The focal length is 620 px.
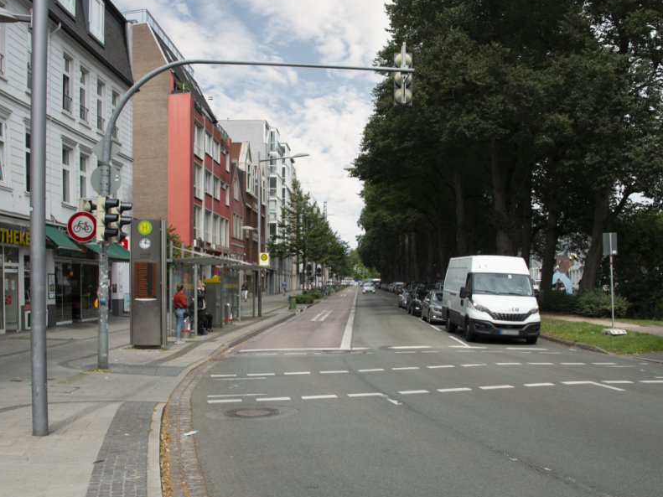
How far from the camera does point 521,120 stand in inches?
1060

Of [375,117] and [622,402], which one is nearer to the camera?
[622,402]

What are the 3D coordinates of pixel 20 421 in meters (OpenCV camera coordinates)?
(-3.58, 1.99, 7.16)

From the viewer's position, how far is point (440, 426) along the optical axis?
726cm

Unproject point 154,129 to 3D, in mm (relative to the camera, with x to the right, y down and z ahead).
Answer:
(-11133, -7497, 38962)

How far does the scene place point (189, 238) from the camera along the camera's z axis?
130 ft

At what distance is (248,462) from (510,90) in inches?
926

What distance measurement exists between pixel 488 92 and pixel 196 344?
17.6 m

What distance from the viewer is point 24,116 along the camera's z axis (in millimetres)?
19701

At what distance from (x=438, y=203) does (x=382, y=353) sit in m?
32.5

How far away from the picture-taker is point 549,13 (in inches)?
1194

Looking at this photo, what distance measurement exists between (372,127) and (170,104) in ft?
42.9

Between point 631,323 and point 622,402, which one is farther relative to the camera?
point 631,323

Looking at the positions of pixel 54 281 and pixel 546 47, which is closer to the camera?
pixel 54 281

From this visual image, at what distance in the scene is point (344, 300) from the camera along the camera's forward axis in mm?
60758

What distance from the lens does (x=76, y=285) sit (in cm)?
2443

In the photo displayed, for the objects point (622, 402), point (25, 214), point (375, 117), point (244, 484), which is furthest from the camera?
point (375, 117)

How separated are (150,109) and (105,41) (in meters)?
13.0

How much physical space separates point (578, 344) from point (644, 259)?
20843 millimetres

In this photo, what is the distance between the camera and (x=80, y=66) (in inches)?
942

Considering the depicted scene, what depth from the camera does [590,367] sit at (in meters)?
12.8

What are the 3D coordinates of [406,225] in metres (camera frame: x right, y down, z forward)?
(7.02, -2.21, 57.86)

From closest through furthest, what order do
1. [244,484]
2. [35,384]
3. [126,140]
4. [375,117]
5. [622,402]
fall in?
[244,484] → [35,384] → [622,402] → [126,140] → [375,117]
